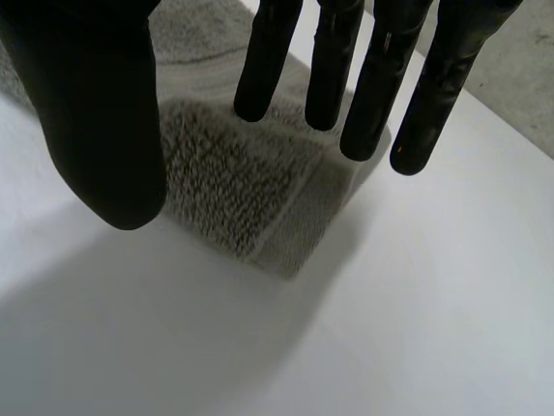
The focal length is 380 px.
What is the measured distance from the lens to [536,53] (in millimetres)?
509

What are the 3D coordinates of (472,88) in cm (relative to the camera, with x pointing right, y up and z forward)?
(29.3, 17.9, 56.3)

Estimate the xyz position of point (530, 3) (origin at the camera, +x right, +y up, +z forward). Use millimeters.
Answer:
(334, 270, 489)

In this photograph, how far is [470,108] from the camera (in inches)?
20.65

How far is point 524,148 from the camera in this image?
52.3 cm

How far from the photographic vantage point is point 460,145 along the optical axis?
0.457 meters

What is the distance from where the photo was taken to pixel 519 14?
1.636 feet

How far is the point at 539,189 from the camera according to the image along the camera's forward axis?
1.568ft

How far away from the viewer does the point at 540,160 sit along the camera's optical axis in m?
0.525

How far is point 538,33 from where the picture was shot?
499 millimetres

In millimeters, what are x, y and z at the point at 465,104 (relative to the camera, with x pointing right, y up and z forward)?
(265, 146, 528)

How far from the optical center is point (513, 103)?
54.6 cm
